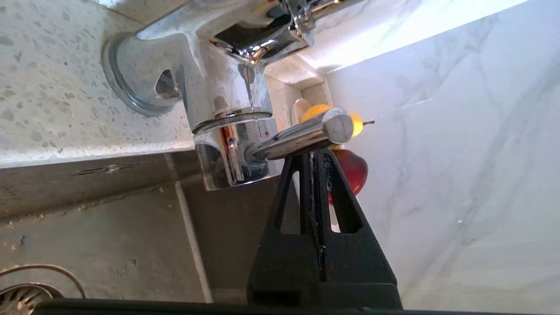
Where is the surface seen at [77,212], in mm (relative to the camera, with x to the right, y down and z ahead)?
(-239, 59, 333)

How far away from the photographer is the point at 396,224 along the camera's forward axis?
518 mm

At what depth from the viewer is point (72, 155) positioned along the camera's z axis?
5.89 inches

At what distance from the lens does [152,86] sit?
191 millimetres

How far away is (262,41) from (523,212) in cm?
49.3

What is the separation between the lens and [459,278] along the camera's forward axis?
480 mm

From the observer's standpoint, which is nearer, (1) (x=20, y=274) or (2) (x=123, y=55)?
(2) (x=123, y=55)

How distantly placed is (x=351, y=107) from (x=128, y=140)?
1.440ft

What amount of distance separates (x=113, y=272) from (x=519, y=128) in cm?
62.0

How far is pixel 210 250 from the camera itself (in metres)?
0.503

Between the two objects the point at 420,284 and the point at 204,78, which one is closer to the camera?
the point at 204,78

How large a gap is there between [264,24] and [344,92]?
0.393m

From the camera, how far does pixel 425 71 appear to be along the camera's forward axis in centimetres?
49.2

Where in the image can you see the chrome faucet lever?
(302, 135)

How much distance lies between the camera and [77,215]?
1.090 feet

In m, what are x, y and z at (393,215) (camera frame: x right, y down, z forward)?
(0.204, 0.097, 0.520)

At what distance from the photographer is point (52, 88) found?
0.147 meters
